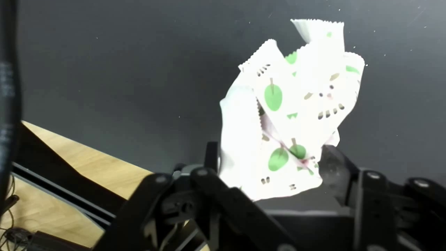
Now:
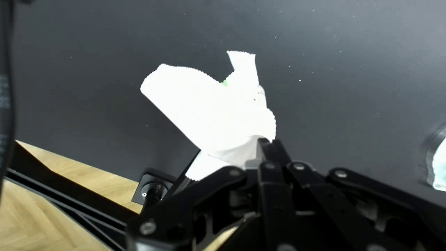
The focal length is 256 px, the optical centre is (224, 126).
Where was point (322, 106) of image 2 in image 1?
[392, 99]
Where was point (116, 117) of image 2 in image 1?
[144, 105]
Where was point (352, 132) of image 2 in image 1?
[428, 133]
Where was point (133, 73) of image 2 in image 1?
[163, 54]
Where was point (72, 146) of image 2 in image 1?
[97, 135]
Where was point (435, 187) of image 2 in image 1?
out of view
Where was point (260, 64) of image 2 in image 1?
hidden
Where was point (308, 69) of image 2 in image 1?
[379, 51]
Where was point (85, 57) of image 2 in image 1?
[110, 35]
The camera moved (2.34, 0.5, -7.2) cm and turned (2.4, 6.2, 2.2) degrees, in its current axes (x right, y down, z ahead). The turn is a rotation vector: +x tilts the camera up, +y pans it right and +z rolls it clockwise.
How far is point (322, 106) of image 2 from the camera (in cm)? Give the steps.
Match in image 1: (392, 99)
Lens distortion: small
Corrected for the turn = (392, 99) rotated by (-2.4, -6.2, -2.2) degrees = (353, 106)
Disparity in x = 353 − 322 = 31 px
Pixels from centre = 353 − 224 = 129 px
Depth = (focal length × move right − pixels from centre × move ahead) ÷ disparity = (256 × 2.34 − 129 × (-7.2)) ÷ 31 = (599.04 − (-928.8)) ÷ 31 = 1527.84 ÷ 31 = 49.3 cm
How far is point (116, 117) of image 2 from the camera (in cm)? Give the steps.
Match in image 1: (144, 105)
Lens distortion: small
Corrected for the turn = (144, 105) rotated by (-2.4, -6.2, -2.2) degrees = (112, 119)
Disparity in x = 112 − 116 = -4 px, too small to triangulate
Estimated depth ≈ 47.4 cm
